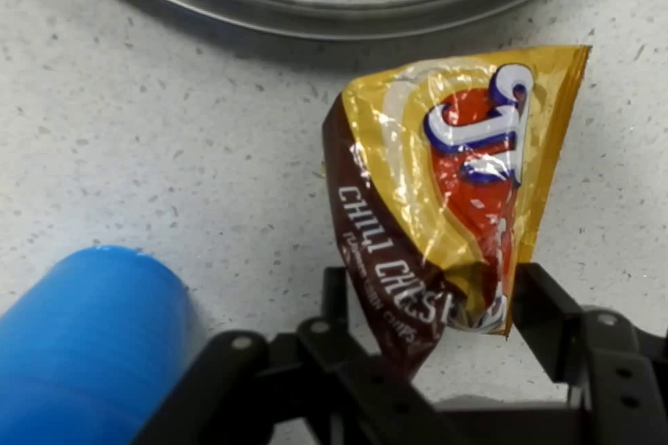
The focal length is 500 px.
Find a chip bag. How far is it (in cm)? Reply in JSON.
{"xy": [439, 191], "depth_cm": 13.5}
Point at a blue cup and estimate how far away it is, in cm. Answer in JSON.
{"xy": [70, 362], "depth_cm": 13.0}
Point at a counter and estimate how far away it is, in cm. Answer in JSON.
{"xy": [70, 143], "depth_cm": 18.2}
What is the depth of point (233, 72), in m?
0.17
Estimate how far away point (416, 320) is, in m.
0.14
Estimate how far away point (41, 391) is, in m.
0.12
